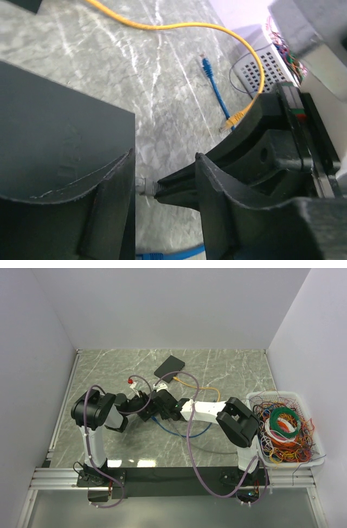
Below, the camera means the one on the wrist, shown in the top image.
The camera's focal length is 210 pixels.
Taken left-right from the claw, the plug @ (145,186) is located 1.6 centimetres left.
